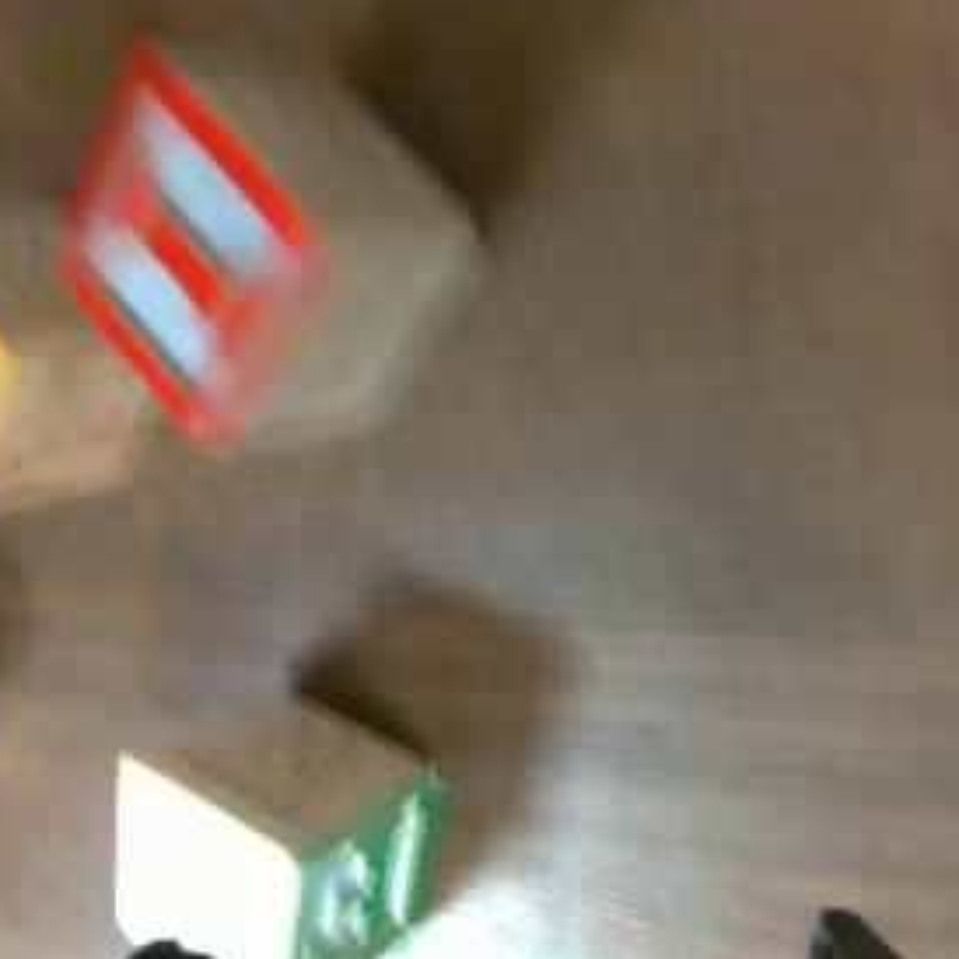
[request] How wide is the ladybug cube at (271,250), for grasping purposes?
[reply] 1.7 inches
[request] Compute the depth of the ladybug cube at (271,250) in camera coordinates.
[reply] 4.5 inches
